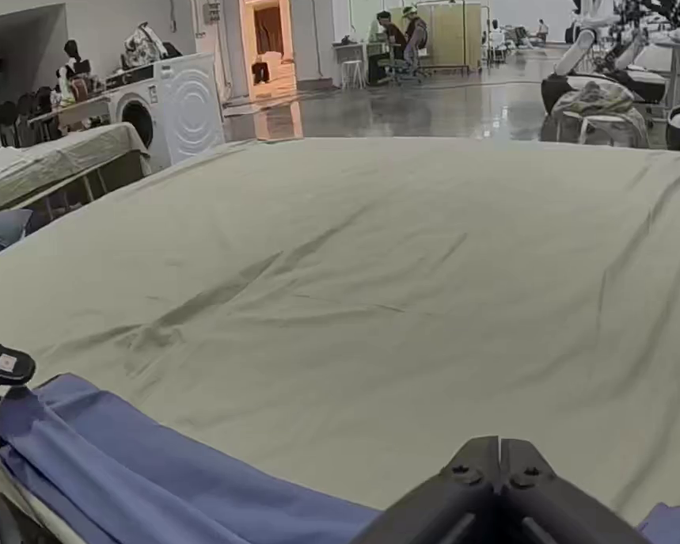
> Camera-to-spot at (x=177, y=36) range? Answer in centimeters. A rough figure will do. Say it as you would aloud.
seven hundred five centimetres
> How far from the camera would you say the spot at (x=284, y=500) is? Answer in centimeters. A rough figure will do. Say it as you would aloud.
twenty-eight centimetres
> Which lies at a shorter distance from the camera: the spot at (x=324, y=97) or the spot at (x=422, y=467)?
the spot at (x=422, y=467)
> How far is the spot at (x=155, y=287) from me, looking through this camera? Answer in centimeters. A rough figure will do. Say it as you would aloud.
sixty-two centimetres
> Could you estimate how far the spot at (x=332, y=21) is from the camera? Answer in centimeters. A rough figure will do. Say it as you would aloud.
six hundred seventy-four centimetres
